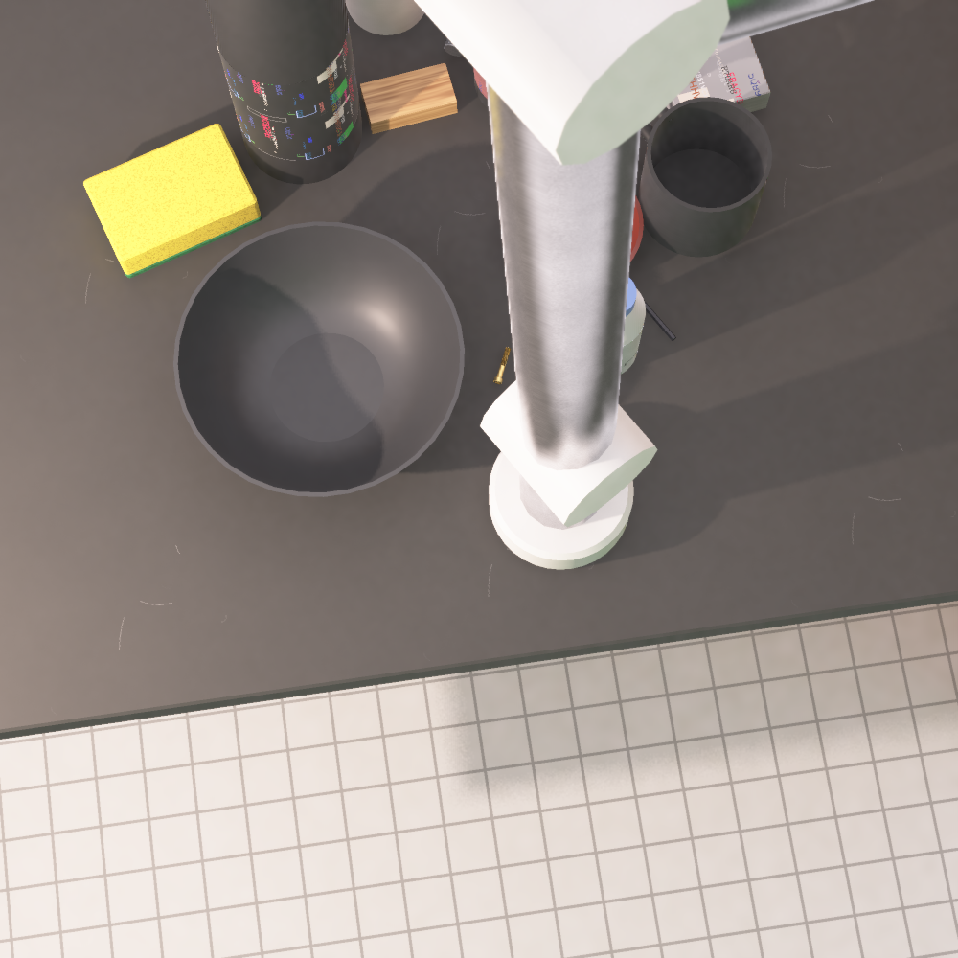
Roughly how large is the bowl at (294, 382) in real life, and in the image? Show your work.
Real span ~ 19.4 cm
Opposite edges: (218, 459), (420, 258)
Span in pixels = sqrt((420 - 218)**2 + (459 - 258)**2) = 285 px
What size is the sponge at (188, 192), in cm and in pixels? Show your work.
Real span ~ 10.5 cm
Opposite edges: (104, 230), (241, 170)
Span in pixels = sqrt((241 - 104)**2 + (230 - 170)**2) = 150 px
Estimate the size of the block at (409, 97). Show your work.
Real span ~ 6.5 cm
Opposite edges: (365, 109), (452, 87)
Span in pixels = sqrt((452 - 365)**2 + (109 - 87)**2) = 90 px
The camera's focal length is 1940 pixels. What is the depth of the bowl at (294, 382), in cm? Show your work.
Depth = focal length * real span / span in pixels = 1940 * 19.4 / 285 = 132.1 cm
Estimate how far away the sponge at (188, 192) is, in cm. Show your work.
Depth = focal length * real span / span in pixels = 1940 * 10.5 / 150 = 135.8 cm
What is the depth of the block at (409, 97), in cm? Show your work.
Depth = focal length * real span / span in pixels = 1940 * 6.5 / 90 = 140.1 cm
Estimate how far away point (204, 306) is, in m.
1.331
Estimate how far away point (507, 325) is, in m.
1.385
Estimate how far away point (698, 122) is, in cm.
137.4
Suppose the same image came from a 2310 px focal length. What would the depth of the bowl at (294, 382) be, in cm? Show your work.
Depth = focal length * real span / span in pixels = 2310 * 19.4 / 285 = 157.2 cm
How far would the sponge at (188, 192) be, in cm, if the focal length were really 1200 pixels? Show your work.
Depth = focal length * real span / span in pixels = 1200 * 10.5 / 150 = 84.0 cm
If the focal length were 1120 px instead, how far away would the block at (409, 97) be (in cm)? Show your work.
Depth = focal length * real span / span in pixels = 1120 * 6.5 / 90 = 80.9 cm
